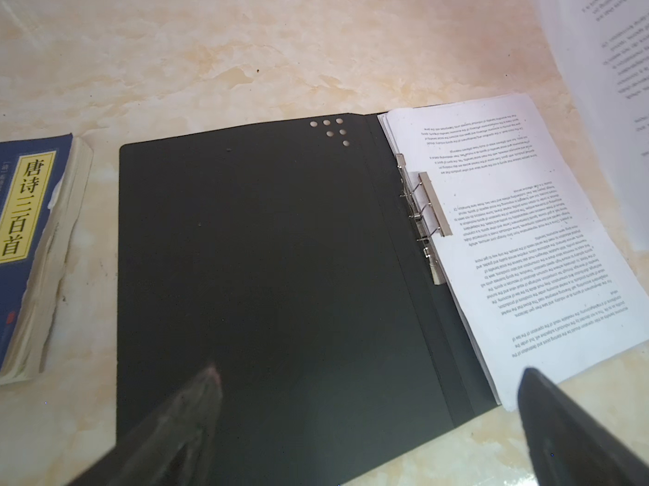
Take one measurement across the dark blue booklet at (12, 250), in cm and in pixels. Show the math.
Actual size ≈ 18.8 cm
Endpoints: (12, 141), (12, 381)
Size in pixels = 381 - 141 = 240 px
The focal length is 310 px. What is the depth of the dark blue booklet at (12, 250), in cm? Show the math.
Distance from the camera = focal length × actual size / size in pixels = 310 × 18.8 / 240 = 24.3 cm
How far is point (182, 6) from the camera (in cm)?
40.0
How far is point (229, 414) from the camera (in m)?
0.224
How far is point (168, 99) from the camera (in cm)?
33.6
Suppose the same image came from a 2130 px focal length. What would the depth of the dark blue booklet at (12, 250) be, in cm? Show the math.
Distance from the camera = focal length × actual size / size in pixels = 2130 × 18.8 / 240 = 166.8 cm
